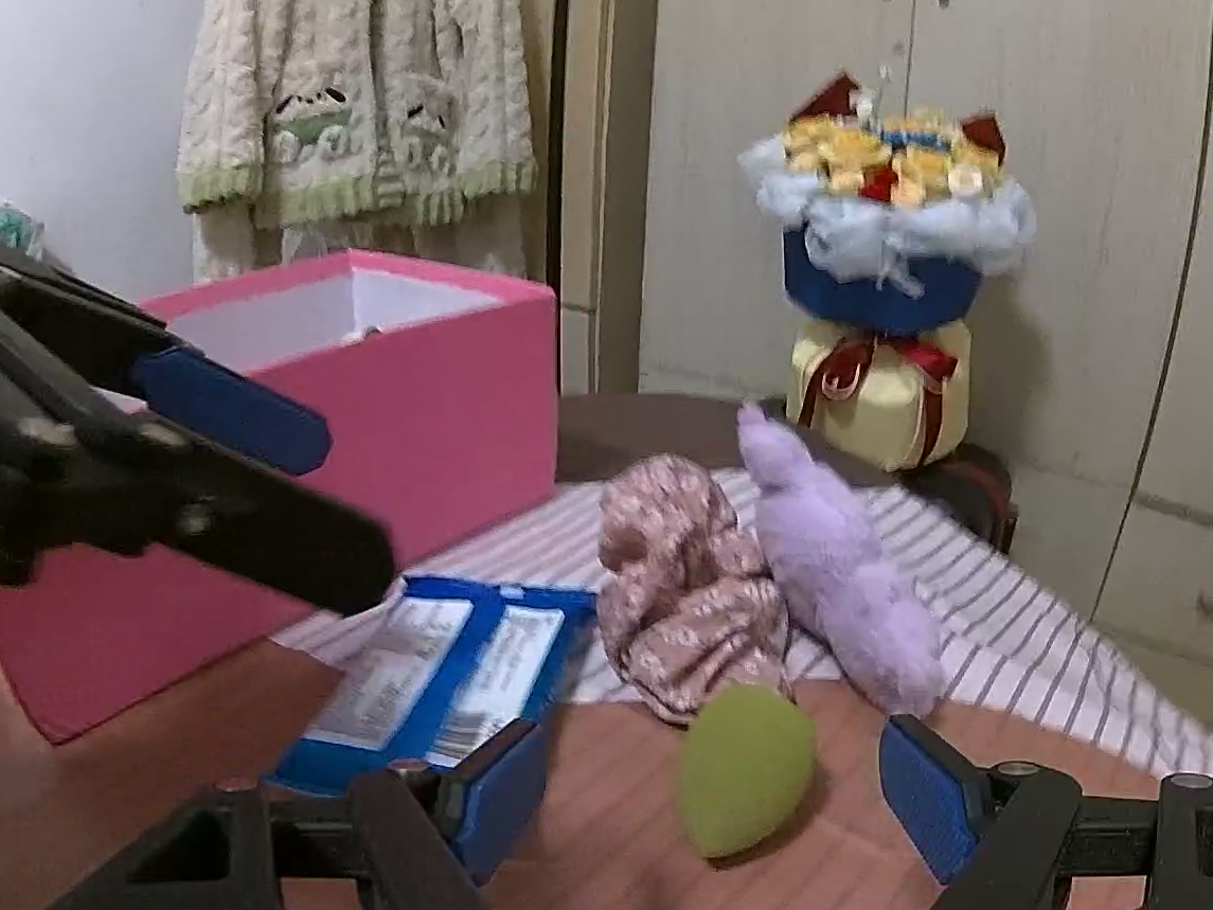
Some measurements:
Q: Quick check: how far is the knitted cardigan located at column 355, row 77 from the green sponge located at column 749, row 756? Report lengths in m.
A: 1.091 metres
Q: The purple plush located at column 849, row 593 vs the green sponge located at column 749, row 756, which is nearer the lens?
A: the green sponge
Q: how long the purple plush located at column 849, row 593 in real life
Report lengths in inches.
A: 4.9 inches
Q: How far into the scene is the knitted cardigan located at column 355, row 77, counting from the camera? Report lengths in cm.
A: 86.5 centimetres
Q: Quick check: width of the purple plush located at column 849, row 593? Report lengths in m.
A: 0.041 metres
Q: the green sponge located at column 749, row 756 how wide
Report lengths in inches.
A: 1.5 inches
